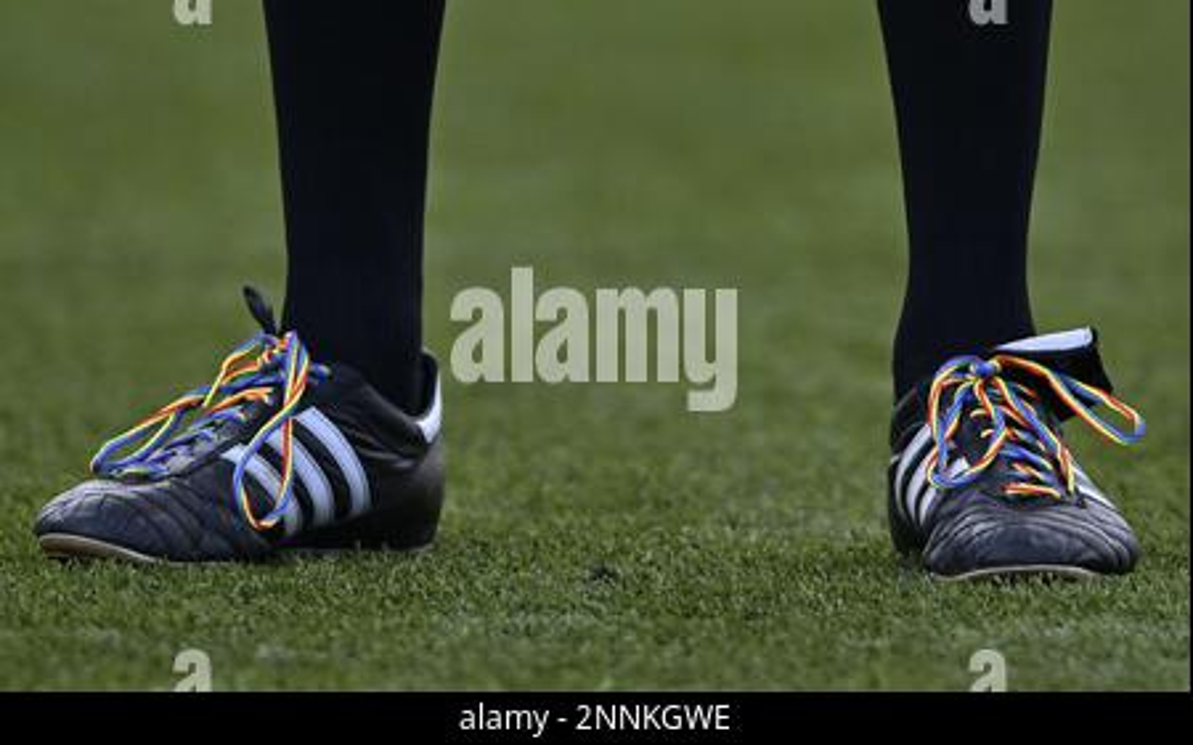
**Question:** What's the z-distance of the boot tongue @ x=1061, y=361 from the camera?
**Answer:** ~2.26 m.

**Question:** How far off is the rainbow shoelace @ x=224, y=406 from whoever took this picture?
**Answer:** ~2.29 m.

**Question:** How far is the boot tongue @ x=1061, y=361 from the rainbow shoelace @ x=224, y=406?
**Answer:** ~0.56 m.

